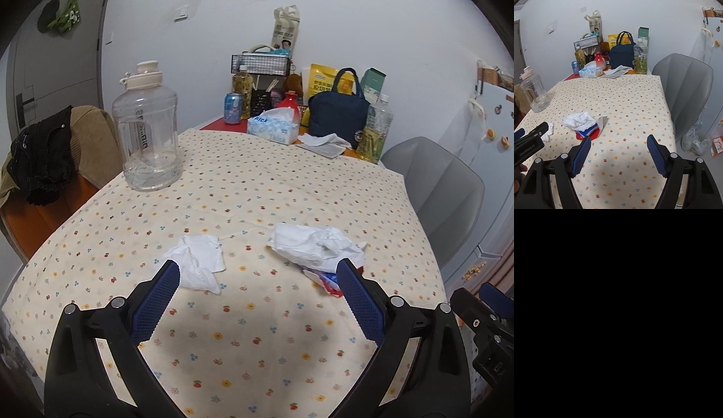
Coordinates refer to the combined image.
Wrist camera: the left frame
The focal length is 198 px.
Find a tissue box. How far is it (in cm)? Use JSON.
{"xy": [273, 127], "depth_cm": 52.8}
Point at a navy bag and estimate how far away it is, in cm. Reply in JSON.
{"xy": [337, 116], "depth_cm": 58.2}
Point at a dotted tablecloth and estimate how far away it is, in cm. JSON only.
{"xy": [257, 199], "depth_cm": 33.4}
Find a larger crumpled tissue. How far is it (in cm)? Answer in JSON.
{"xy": [313, 243], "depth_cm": 20.3}
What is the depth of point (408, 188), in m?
0.598
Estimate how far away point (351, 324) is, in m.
0.172
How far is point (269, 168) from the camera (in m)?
0.427
